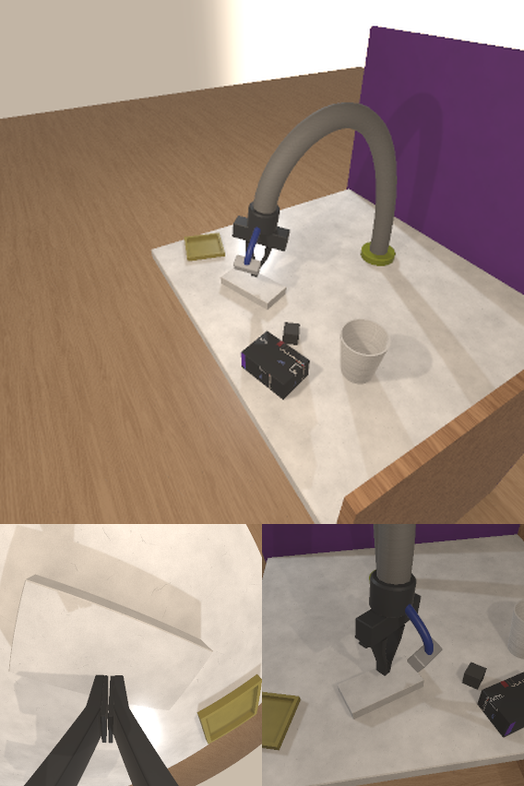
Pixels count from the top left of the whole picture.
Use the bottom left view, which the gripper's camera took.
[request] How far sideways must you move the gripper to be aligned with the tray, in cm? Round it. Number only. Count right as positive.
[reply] 18
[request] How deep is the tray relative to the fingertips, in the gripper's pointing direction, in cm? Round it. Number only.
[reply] 8
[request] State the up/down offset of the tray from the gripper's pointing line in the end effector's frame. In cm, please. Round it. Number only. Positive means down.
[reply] 13
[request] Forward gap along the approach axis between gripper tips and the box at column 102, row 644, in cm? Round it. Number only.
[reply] 3
